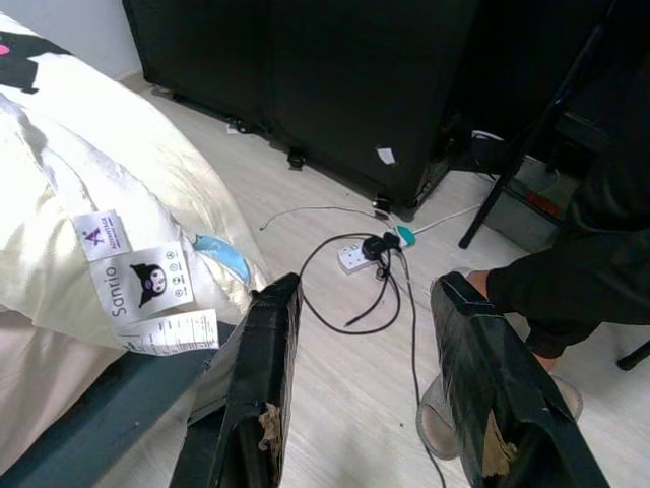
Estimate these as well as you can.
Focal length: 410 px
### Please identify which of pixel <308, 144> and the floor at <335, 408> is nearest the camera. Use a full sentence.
In the comparison between pixel <308, 144> and the floor at <335, 408>, the closer to the camera is the floor at <335, 408>.

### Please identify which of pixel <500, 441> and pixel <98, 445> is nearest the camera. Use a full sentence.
In the comparison between pixel <500, 441> and pixel <98, 445>, the closer to the camera is pixel <500, 441>.

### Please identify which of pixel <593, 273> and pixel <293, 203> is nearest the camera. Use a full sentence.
In the comparison between pixel <593, 273> and pixel <293, 203>, the closer to the camera is pixel <593, 273>.

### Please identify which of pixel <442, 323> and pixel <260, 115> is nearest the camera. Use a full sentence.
In the comparison between pixel <442, 323> and pixel <260, 115>, the closer to the camera is pixel <442, 323>.

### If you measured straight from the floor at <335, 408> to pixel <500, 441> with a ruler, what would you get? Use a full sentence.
Measured in 3D, the distance from the floor at <335, 408> to pixel <500, 441> is 28.1 inches.

